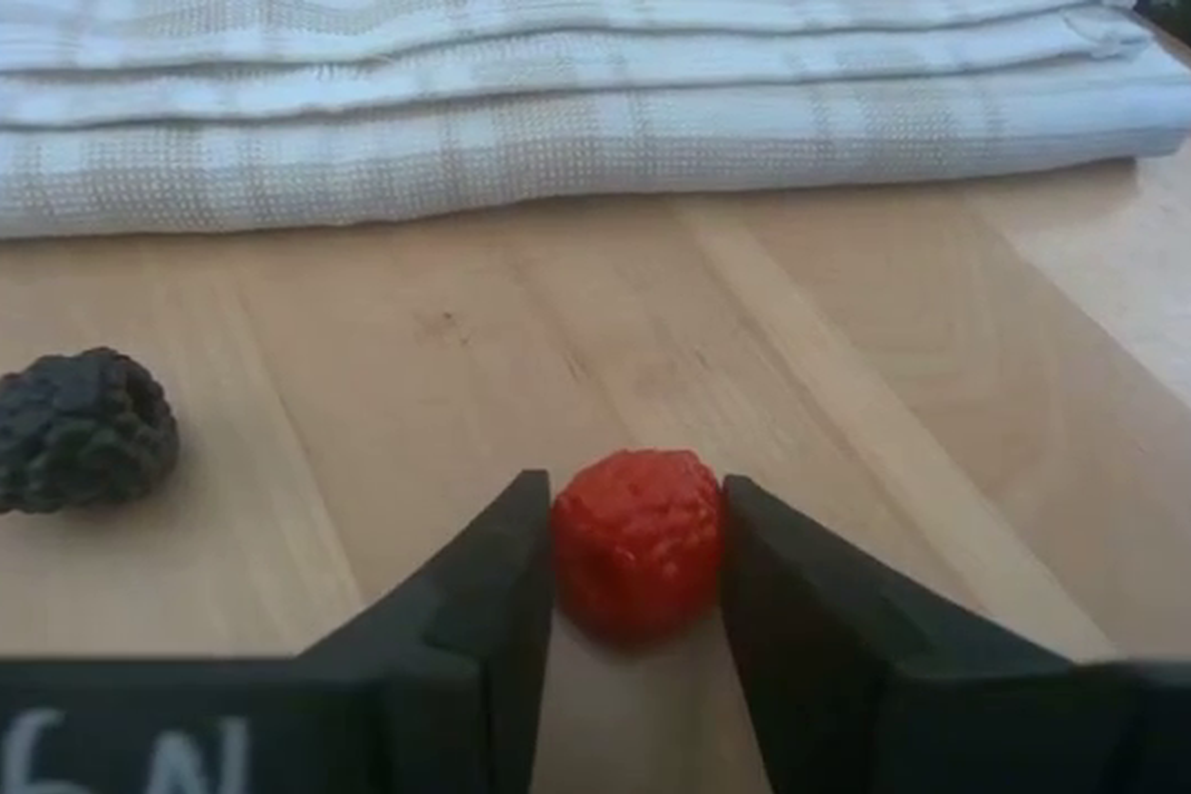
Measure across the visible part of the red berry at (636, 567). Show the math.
Actual span ~ 2.6 cm
Edges: (636, 449), (636, 647)
Span in the image = 647 - 449 = 198 px
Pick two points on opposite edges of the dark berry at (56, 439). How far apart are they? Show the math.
Actual span ~ 1.9 cm
Edges: (43, 358), (68, 510)
Span in the image = sqrt((68 - 43)**2 + (510 - 358)**2) = 154 px
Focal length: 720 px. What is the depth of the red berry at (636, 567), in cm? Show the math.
Distance = focal length * actual span / span in the image = 720 * 2.6 / 198 = 9.5 cm
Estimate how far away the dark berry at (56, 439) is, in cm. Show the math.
Distance = focal length * actual span / span in the image = 720 * 1.9 / 154 = 8.9 cm
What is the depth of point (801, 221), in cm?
13.3
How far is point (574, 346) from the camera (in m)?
0.116
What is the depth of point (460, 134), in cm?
12.6
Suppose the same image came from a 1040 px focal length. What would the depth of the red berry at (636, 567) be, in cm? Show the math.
Distance = focal length * actual span / span in the image = 1040 * 2.6 / 198 = 13.7 cm
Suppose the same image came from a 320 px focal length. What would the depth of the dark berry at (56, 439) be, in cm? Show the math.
Distance = focal length * actual span / span in the image = 320 * 1.9 / 154 = 3.9 cm
